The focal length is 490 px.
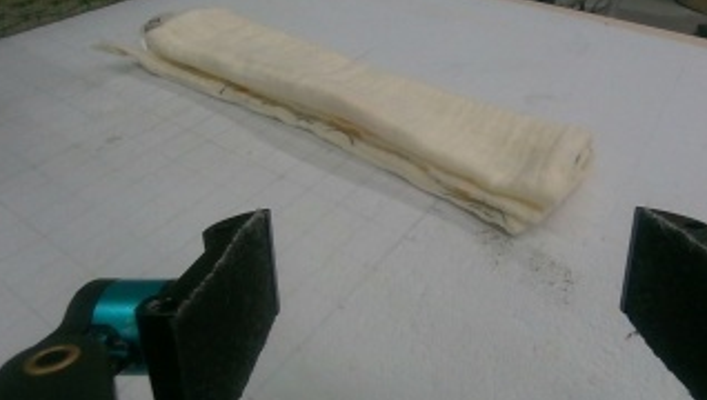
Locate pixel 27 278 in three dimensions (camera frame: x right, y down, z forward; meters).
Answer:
(-0.137, 0.034, 0.217)

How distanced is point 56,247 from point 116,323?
183 mm

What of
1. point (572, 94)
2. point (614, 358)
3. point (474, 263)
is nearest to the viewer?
point (614, 358)

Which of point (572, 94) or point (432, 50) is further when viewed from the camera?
point (432, 50)

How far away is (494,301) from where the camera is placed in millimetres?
190

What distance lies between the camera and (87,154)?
28.6cm

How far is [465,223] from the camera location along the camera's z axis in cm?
22.6

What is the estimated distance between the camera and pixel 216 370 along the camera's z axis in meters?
0.076

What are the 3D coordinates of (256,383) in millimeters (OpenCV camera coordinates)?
(-33, 65, 171)

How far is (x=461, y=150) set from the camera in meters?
0.233

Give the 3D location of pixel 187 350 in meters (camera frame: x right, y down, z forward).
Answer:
(-0.022, 0.021, 0.068)

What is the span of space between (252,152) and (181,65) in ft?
0.370

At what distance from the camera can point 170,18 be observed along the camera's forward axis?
0.360 metres

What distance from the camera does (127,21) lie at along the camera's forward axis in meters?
0.441

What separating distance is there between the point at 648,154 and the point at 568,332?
0.141 meters

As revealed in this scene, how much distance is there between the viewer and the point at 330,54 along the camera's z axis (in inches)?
12.79

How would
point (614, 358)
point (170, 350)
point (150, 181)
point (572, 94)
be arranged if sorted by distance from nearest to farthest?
point (170, 350) < point (614, 358) < point (150, 181) < point (572, 94)

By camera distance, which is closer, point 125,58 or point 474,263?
point 474,263

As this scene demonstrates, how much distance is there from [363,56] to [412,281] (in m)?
0.218

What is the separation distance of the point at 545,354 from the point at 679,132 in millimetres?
189

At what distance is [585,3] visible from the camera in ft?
6.859

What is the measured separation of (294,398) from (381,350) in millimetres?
35

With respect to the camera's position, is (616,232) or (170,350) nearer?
(170,350)
